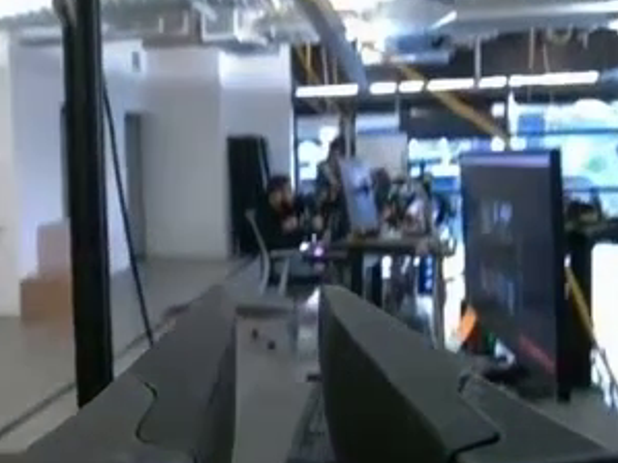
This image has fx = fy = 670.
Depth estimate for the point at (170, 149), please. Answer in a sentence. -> It's roughly 6.36 metres from the lens.
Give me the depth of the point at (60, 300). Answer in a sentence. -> The camera is 5.81 metres from the point at (60, 300).
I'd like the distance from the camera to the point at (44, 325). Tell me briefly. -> Around 5.58 metres.
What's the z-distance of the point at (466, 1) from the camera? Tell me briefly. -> Close to 5.77 metres.
